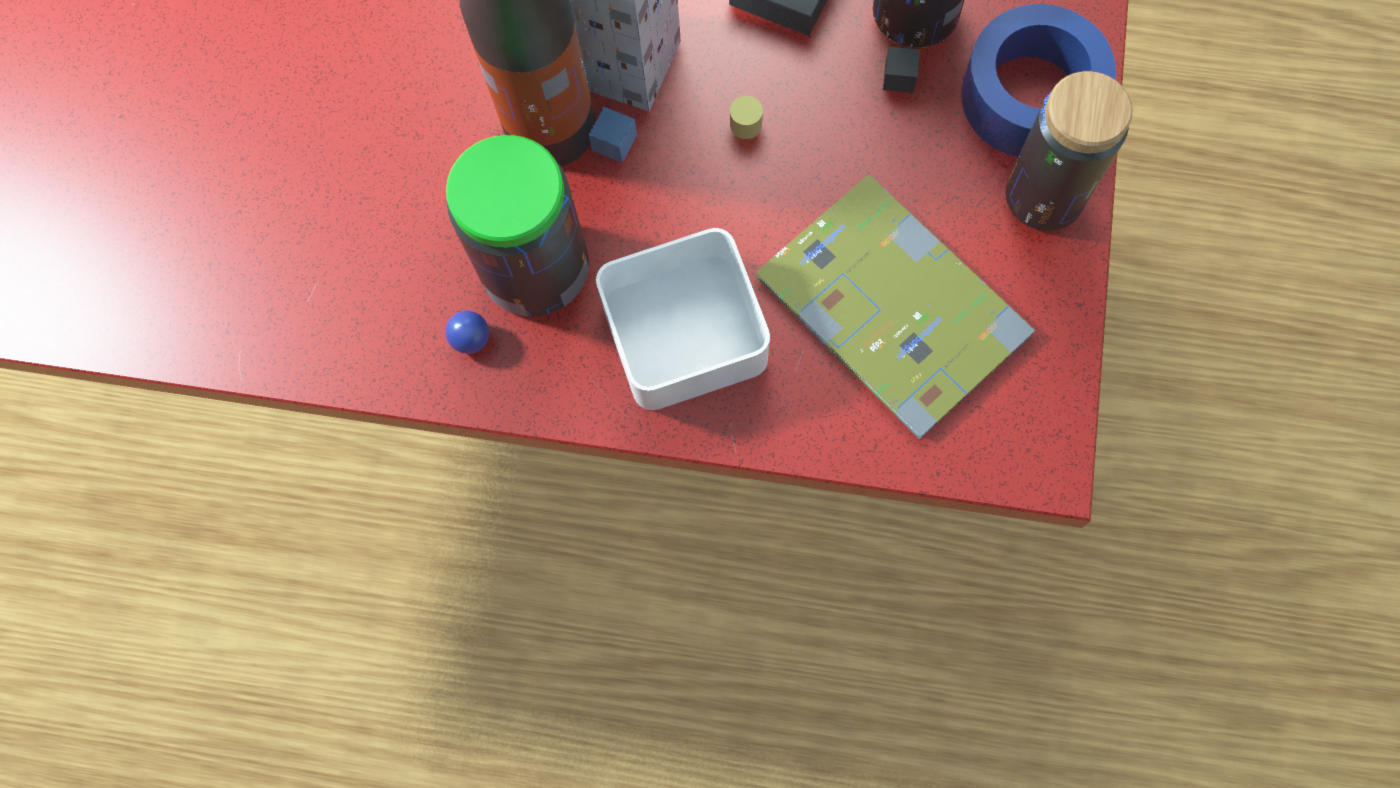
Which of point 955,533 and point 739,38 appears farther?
point 955,533

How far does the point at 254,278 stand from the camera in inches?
41.16

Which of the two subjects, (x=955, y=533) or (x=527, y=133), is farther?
(x=955, y=533)

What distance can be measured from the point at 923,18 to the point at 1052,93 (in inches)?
6.86

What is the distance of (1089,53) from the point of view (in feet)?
3.381

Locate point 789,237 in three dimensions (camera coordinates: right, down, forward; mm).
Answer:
(72, -127, 1043)

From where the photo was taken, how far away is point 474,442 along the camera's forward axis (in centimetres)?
179.1

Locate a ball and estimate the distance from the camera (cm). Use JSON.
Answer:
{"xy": [467, 332], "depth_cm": 99.2}

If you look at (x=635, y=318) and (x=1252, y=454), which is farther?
(x=1252, y=454)

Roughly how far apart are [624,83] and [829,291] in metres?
0.239

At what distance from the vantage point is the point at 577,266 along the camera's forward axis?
99.1cm

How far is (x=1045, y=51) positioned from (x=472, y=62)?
18.98 inches

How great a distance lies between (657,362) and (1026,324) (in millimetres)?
290

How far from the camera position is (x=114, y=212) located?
1066 mm

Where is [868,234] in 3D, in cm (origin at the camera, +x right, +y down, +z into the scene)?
(13.5, -12.8, 103.2)

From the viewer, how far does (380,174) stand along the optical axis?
1.070m

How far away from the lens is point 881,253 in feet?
3.368

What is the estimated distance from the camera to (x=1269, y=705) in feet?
5.448
